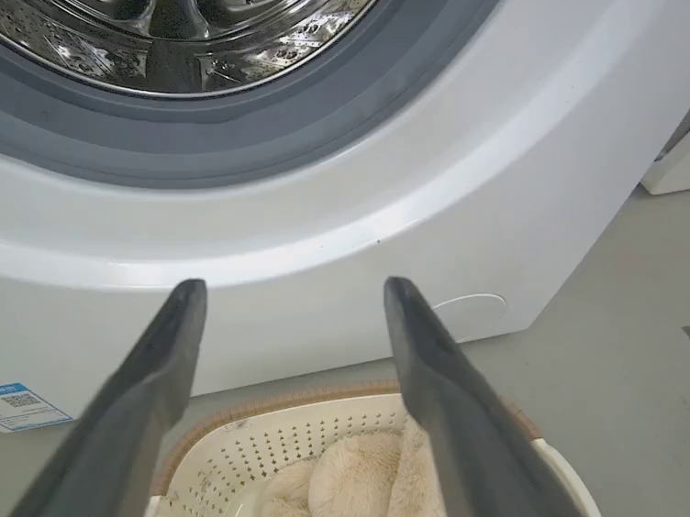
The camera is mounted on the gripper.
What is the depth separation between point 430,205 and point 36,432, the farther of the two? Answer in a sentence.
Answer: Taking point 430,205 as the reference, point 36,432 is farther away by 15.1cm.
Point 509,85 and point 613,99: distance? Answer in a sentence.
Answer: The distance separating point 509,85 and point 613,99 is roughly 6.3cm.
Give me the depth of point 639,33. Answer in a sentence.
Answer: Point 639,33 lies at roughly 24.8cm from the camera.
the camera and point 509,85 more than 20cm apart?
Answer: Yes.
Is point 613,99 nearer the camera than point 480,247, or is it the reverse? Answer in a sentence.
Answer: Comparing point 613,99 with point 480,247, the nearer to the camera is point 613,99.
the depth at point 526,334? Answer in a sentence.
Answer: Looking through the camera, point 526,334 is about 57.5cm away.
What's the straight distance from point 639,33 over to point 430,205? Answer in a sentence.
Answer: The straight-line distance between point 639,33 and point 430,205 is 14.9cm.
